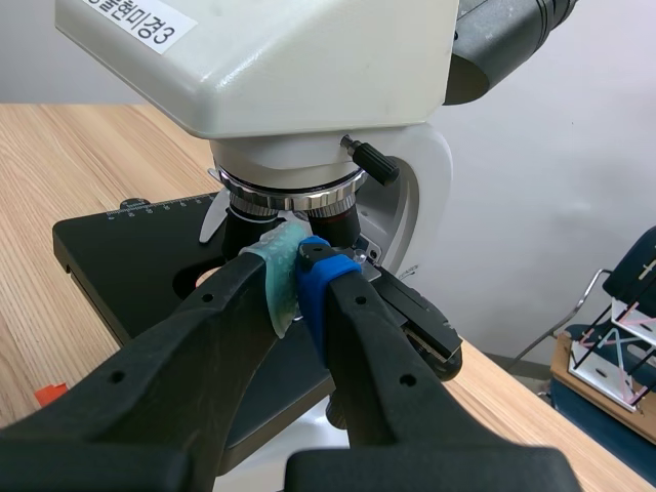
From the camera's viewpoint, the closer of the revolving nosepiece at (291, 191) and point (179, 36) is point (179, 36).
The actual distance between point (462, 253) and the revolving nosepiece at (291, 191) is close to 125.0 centimetres.
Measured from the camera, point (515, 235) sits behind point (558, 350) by 18.8 centimetres.
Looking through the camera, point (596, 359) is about 101.1 centimetres away.
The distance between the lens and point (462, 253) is 132.4 centimetres.
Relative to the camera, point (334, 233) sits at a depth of 18.6 centimetres.
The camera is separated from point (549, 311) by 131.8 centimetres.
